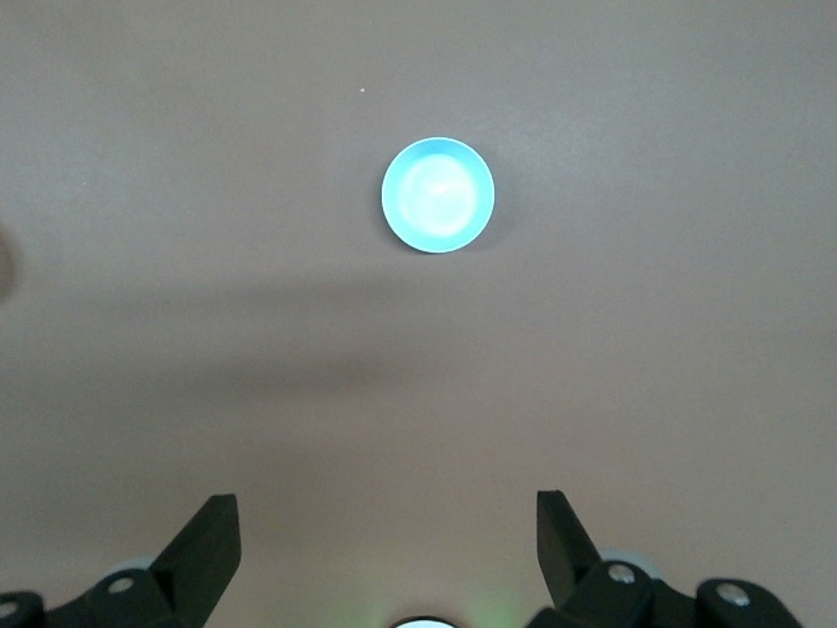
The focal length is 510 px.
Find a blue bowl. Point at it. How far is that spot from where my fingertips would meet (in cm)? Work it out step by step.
Where the fingertips would meet: at (388, 500), depth ~ 16.4 cm
Blue bowl: at (438, 195), depth ~ 57.1 cm
Forward = object depth - fingertip depth = 57.1 - 16.4 = 40.7 cm
Right of the fingertips ~ 3.0 cm
Down from the fingertips ~ -19.6 cm
Distance = sqrt(forward**2 + right**2 + down**2) = sqrt(40.7**2 + 3.0**2 + (-19.6)**2) = 45.3 cm
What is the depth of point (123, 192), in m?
0.577
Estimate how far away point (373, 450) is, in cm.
64.0
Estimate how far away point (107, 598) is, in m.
0.099
